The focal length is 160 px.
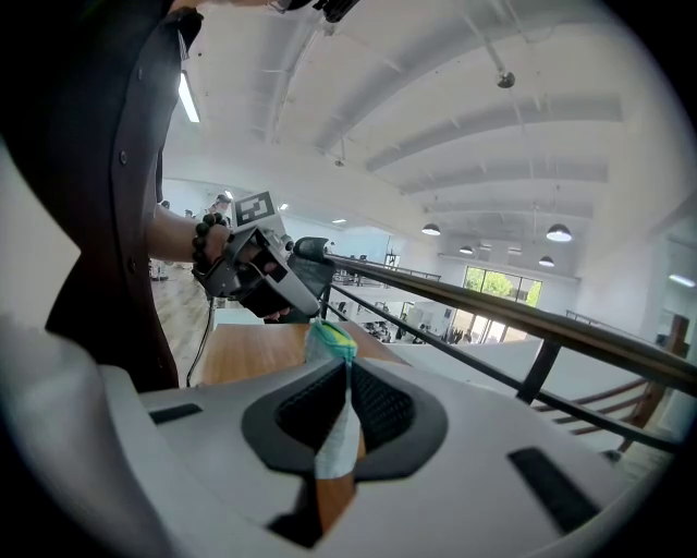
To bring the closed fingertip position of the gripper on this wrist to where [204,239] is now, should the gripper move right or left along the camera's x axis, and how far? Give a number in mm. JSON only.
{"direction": "left", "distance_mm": 203}

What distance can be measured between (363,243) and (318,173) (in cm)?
297.2

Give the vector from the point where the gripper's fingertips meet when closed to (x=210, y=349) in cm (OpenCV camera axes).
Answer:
(-38.6, 16.1, 25.8)

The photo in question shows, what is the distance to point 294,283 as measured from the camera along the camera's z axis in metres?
0.192

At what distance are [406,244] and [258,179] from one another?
536.5cm

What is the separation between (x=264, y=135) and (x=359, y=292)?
553.7 centimetres

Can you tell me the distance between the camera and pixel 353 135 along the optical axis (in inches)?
118.96

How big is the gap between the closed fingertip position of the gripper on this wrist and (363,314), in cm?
576.0

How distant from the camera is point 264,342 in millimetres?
485

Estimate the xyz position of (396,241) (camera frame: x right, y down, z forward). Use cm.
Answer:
(190.7, -129.4, 609.9)

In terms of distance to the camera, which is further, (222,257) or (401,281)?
(401,281)

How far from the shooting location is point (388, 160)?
12.021 ft

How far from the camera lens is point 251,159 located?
3.198 metres

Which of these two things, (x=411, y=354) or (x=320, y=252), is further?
(x=411, y=354)

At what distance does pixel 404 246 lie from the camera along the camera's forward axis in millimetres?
6063

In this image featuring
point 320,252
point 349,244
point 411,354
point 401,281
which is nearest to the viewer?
point 401,281

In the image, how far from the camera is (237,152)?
2963 mm

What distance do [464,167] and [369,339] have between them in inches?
183.72

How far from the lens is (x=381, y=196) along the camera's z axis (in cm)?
500.6

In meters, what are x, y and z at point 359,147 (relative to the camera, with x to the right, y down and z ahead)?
(0.308, -3.170, 3.470)

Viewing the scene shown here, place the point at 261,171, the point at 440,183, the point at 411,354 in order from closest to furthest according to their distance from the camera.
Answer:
the point at 411,354 → the point at 261,171 → the point at 440,183

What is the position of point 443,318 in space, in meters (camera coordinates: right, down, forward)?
(4.672, 2.134, 7.138)

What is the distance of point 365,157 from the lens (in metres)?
3.890

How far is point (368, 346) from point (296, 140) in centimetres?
460.6

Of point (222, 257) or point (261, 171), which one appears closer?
point (222, 257)

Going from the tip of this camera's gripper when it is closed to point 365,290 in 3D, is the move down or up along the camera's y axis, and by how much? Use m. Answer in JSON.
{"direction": "down", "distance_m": 0.517}

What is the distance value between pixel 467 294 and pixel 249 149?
491.6 cm
